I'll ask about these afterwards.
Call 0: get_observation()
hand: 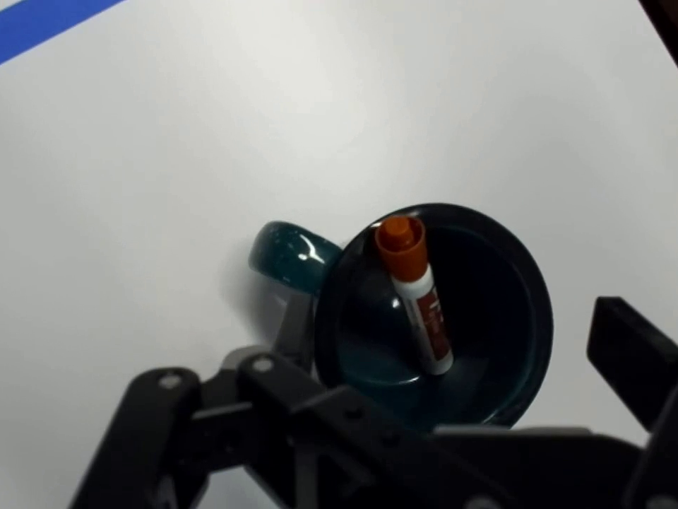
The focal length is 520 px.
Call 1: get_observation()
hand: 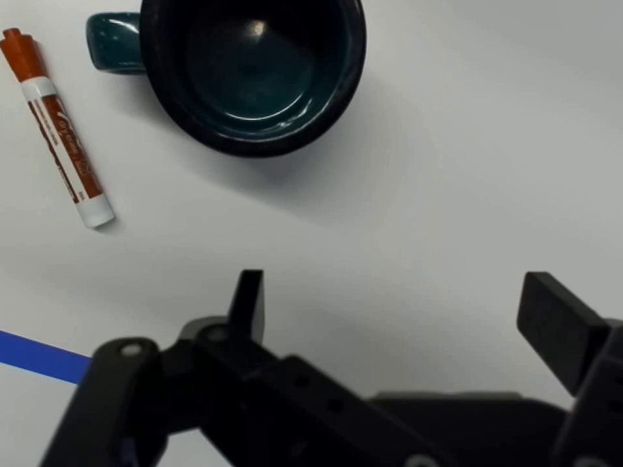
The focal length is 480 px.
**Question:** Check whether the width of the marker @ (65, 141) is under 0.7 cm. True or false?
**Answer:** False.

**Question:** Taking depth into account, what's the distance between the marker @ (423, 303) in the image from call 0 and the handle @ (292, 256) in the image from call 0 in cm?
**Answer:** They're about 5.8 cm apart.

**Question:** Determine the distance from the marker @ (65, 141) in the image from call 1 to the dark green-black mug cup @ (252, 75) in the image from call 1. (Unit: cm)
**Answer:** Estimated: 11.8 cm.

